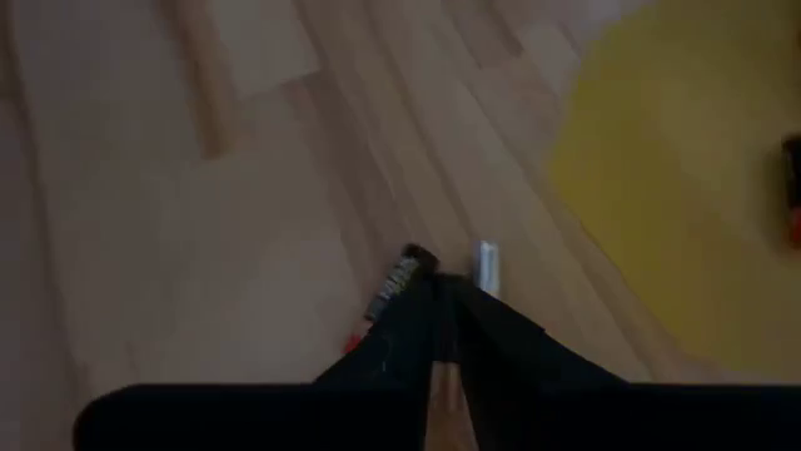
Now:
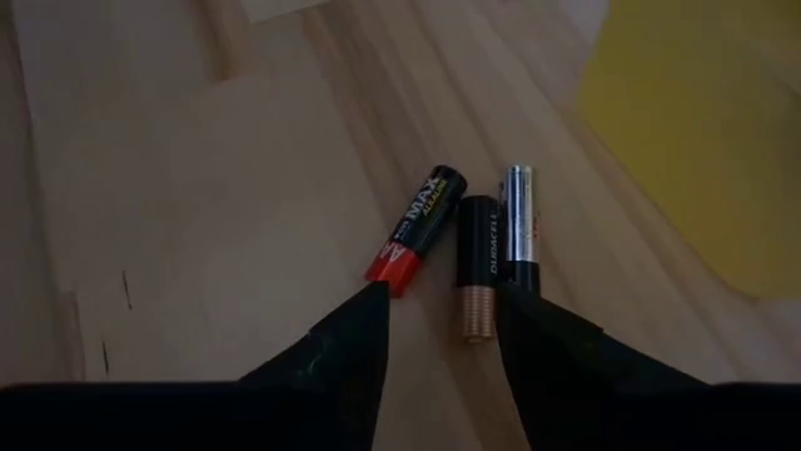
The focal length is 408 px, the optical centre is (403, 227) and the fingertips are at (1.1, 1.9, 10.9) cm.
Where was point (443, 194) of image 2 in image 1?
[414, 276]
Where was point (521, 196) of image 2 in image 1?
[488, 270]
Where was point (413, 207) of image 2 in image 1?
[387, 286]
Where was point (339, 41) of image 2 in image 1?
[324, 115]
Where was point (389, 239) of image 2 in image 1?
[364, 316]
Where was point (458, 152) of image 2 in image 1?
[435, 225]
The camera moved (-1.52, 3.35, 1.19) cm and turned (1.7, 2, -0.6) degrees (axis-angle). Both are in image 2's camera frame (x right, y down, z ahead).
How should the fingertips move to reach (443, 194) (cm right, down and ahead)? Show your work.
In image 1: (414, 276)
Lens distortion: small
With the camera's turn undone = (414, 276) rotated by (-1.7, -2, 0.6) degrees = (399, 288)
Shift in y = 288 - 194 = 94 px
Pixels from centre = 288 - 227 = 61 px
Depth = (focal length × move down - pixels from centre × move ahead) / shift = (408 × 3.35 - 61 × 1.19) / 94 = (1366.8 - 72.59) / 94 = 1294.21 / 94 = 13.8 cm
Right of the camera = (x - centre x) × depth / focal length = (443 - 403) × 13.8 / 408 = 1.4 cm
Down from the camera = (y - centre y) × depth / focal length = (194 - 227) × 13.8 / 408 = -1.1 cm
From the fingertips = (right, down, depth) - fingertips = (1.4, -1.1, 13.8) - (1.1, 1.9, 10.9) = (0.3, -3.0, 2.9) cm
Is that point where the fingertips would close? no
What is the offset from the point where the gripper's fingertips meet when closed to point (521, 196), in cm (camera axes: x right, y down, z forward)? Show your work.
In image 1: (488, 270)
Lens distortion: small
With the camera's turn undone = (488, 270) rotated by (-1.7, -2, 0.6) degrees = (473, 283)
Shift in y = 283 - 196 = 87 px
Pixels from centre = 283 - 227 = 56 px
Depth = (focal length × move down - pixels from centre × move ahead) / shift = (408 × 3.35 - 56 × 1.19) / 87 = (1366.8 - 66.64) / 87 = 1300.16 / 87 = 14.9 cm
Right of the camera = (x - centre x) × depth / focal length = (521 - 403) × 14.9 / 408 = 4.3 cm
Down from the camera = (y - centre y) × depth / focal length = (196 - 227) × 14.9 / 408 = -1.1 cm
From the fingertips = (right, down, depth) - fingertips = (4.3, -1.1, 14.9) - (1.1, 1.9, 10.9) = (3.2, -3.0, 4.0) cm
Is that point where the fingertips would close? no
